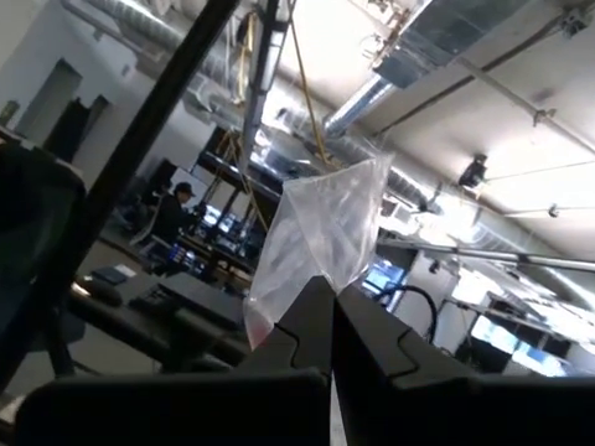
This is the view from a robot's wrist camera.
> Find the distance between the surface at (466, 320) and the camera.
It's 17.9 ft away.
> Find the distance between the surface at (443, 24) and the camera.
It's 7.7 ft away.
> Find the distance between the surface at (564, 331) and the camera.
It's 17.7 ft away.
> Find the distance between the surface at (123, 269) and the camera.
It's 4.6 ft away.
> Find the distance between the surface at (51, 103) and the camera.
It's 18.8 ft away.
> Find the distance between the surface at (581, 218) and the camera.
It's 14.2 ft away.
